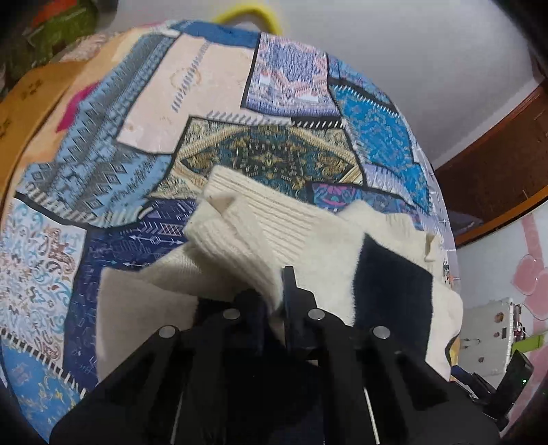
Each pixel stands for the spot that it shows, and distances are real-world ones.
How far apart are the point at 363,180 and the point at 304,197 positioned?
0.293ft

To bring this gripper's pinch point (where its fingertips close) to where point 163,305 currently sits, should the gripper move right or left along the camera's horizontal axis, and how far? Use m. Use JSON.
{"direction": "left", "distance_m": 0.058}

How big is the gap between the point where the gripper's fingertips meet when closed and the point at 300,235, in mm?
31

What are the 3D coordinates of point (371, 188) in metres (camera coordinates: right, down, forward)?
(0.120, -0.040, 0.240)

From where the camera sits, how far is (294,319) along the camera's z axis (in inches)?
3.13

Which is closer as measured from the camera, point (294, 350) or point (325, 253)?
point (294, 350)

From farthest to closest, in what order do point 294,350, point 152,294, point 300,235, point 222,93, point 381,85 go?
1. point 381,85
2. point 222,93
3. point 300,235
4. point 152,294
5. point 294,350

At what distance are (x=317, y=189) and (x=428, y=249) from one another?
15.1cm

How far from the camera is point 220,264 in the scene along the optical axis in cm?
10.7

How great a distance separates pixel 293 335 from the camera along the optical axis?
0.071 m

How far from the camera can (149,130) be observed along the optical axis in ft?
0.766

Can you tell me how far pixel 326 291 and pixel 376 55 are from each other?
1.469 meters

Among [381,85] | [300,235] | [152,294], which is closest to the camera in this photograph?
[152,294]

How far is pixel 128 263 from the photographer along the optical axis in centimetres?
12.1

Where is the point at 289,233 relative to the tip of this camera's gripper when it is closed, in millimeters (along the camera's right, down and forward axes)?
(10, -26, 4)

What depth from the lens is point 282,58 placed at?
345 millimetres

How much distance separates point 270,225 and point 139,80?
0.329 metres

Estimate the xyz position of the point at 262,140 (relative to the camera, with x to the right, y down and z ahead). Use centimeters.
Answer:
(-1.7, -10.9, 27.2)

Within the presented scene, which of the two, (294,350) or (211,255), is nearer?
(294,350)

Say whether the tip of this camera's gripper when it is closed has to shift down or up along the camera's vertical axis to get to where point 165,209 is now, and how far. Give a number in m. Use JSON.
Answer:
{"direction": "up", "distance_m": 0.044}

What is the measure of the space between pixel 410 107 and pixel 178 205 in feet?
5.965

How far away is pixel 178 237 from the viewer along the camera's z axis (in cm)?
13.7

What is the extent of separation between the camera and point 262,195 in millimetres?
140

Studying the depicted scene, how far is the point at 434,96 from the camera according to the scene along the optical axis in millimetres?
1070

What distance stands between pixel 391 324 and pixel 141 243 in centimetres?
19.7

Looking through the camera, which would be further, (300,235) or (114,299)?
(300,235)

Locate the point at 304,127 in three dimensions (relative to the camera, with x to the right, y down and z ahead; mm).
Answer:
(47, -147, 306)
